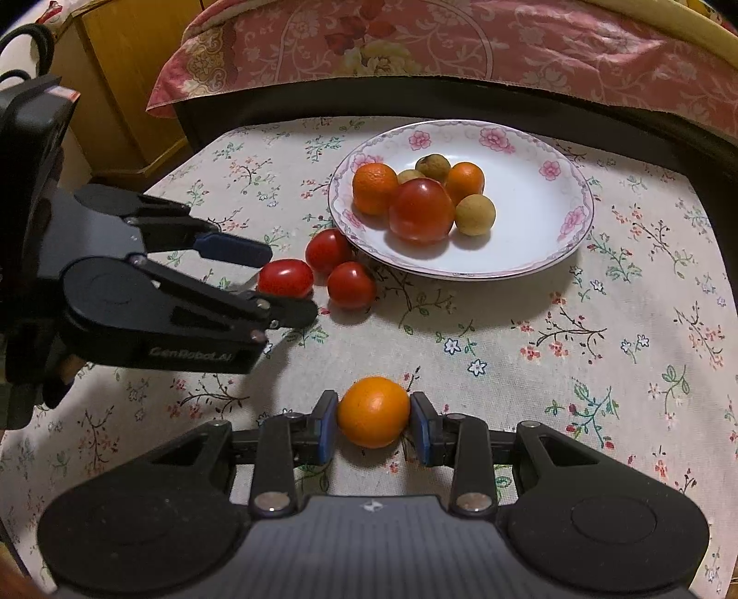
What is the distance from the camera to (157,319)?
3.75 inches

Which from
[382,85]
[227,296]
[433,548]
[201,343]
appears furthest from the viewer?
[382,85]

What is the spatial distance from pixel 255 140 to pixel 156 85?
23.2 centimetres

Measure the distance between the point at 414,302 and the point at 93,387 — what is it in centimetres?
25.1

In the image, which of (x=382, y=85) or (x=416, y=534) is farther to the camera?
(x=382, y=85)

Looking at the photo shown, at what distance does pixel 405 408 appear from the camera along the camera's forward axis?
5.14 inches

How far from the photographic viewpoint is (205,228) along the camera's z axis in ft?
0.572

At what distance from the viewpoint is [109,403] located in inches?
7.46

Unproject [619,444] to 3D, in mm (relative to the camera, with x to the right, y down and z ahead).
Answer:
(123, 62, 132)

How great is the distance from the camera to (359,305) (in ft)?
0.628

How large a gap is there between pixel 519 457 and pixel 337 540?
0.053 meters

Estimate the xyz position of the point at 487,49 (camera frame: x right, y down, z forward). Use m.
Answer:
(0.103, -0.246, 0.227)

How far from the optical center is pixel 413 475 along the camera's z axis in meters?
0.148

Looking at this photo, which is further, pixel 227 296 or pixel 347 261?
pixel 347 261

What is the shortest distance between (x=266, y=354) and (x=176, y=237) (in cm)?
8.6

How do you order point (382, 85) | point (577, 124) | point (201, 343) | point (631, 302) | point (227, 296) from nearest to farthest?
point (201, 343)
point (227, 296)
point (631, 302)
point (577, 124)
point (382, 85)

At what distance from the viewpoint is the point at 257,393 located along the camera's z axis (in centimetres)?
18.2

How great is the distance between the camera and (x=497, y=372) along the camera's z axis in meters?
0.167

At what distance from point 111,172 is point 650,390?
4.035 feet

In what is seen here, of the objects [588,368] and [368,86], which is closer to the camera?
[588,368]

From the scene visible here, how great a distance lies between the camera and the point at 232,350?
0.122m

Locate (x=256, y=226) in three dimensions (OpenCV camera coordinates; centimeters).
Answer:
(-9.5, -7.5, 25.9)

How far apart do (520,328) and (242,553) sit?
17.2cm
